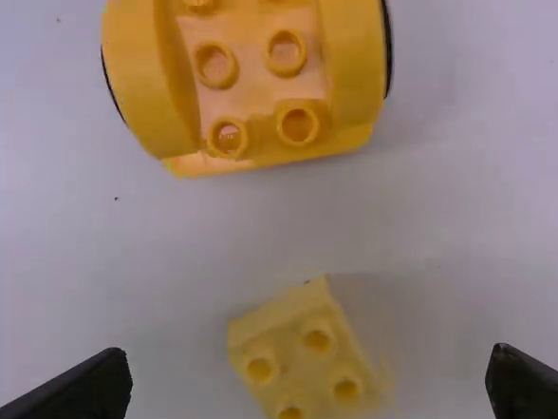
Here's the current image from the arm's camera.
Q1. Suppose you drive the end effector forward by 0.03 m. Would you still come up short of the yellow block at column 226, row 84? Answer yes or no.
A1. No

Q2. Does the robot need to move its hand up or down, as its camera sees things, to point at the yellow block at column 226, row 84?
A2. up

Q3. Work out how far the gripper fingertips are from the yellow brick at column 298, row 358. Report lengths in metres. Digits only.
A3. 0.005

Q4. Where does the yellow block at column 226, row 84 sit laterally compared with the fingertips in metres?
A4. left: 0.018

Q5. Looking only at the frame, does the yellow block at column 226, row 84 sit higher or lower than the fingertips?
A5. Higher

